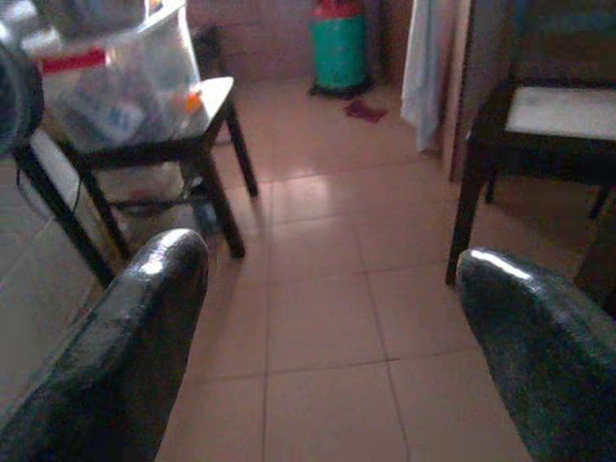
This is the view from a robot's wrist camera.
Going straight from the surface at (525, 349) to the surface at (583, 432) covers 1.6 centimetres.
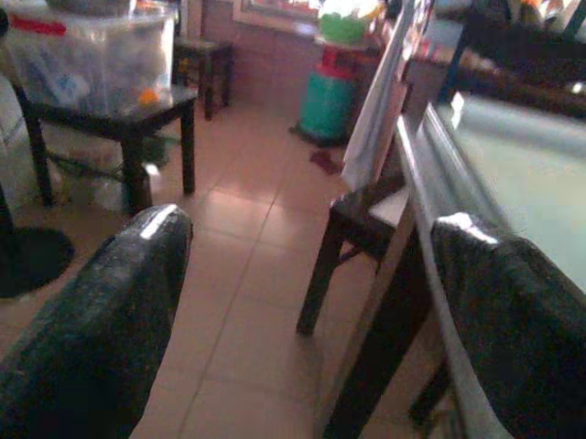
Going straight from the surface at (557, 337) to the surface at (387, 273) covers 37.3 centimetres.
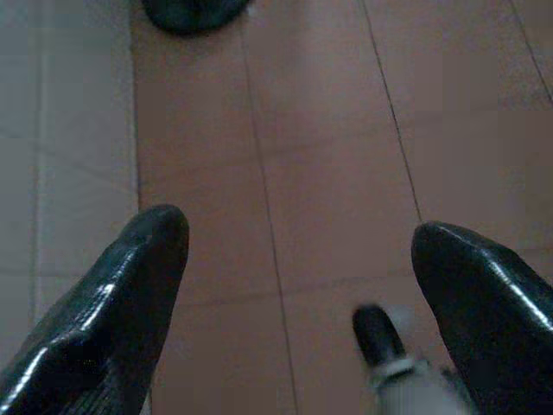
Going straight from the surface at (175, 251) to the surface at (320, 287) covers 62.9 centimetres.
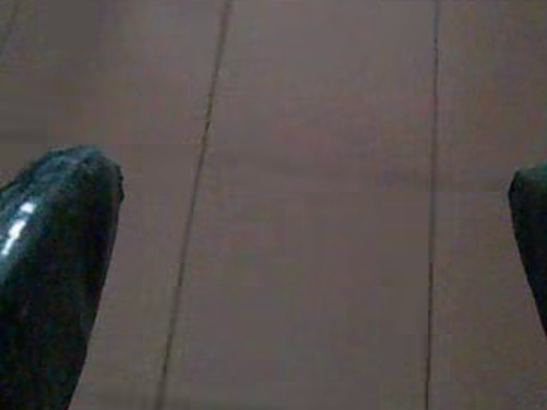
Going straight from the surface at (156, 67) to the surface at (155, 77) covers 1.6 centimetres.
